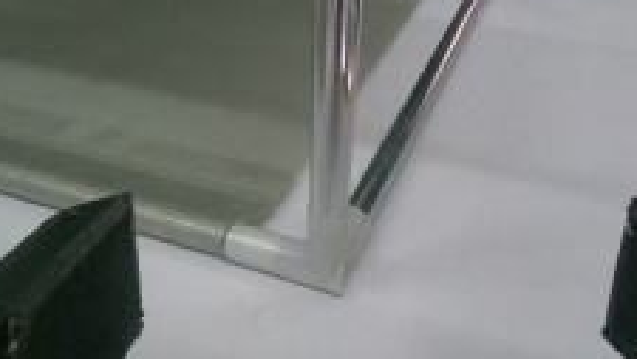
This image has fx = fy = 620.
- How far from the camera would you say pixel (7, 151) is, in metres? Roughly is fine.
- From the lens, pixel (7, 151) is about 0.22 m away.
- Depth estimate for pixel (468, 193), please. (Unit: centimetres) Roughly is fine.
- In this image, the depth of pixel (468, 193) is roughly 21 cm.
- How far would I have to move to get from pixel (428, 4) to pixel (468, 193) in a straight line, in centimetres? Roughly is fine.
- distance from pixel (428, 4) to pixel (468, 193) is roughly 17 cm
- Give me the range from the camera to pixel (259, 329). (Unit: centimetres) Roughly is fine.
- The estimated depth of pixel (259, 329) from the camera is 16 cm.
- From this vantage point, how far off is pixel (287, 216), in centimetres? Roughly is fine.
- From the viewpoint of this photo, pixel (287, 216) is 20 cm away.
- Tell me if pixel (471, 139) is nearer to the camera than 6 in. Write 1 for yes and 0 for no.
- 0
